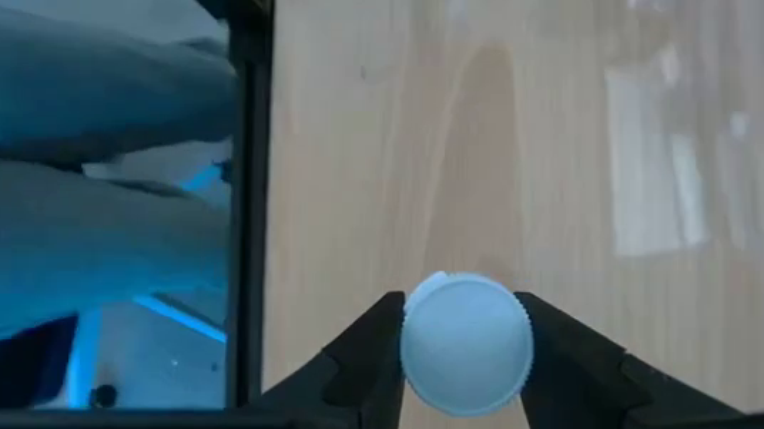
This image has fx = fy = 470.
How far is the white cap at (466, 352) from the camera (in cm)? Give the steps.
Actual size ≈ 2.6 cm
Endpoints: (466, 274), (466, 416)
Size in pixels = 416 − 274 = 142 px
Depth = focal length × actual size ÷ size in pixels = 470 × 2.6 ÷ 142 = 8.6 cm
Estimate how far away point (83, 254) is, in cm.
52.7
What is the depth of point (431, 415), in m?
0.169
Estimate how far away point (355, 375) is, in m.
0.065
